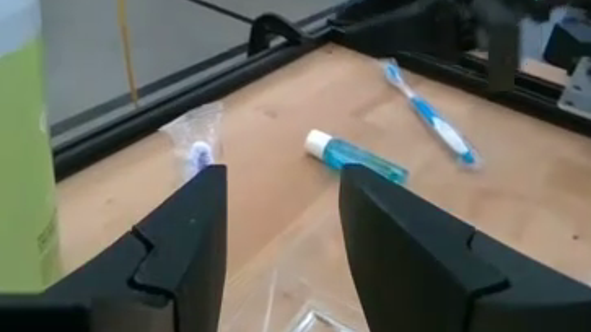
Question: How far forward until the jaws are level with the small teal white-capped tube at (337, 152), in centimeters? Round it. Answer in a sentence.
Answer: In the gripper's forward direction, the gap from the tips to the small teal white-capped tube at (337, 152) measures 32 cm.

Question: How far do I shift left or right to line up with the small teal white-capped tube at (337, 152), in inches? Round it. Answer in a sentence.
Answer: With respect to the gripper tips, the lateral displacement of the small teal white-capped tube at (337, 152) is 3 in right.

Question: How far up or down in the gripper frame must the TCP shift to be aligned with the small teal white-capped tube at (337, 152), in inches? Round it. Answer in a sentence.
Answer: The TCP, moving up or down in the tool frame to center on the small teal white-capped tube at (337, 152), needs to go 6 in down.

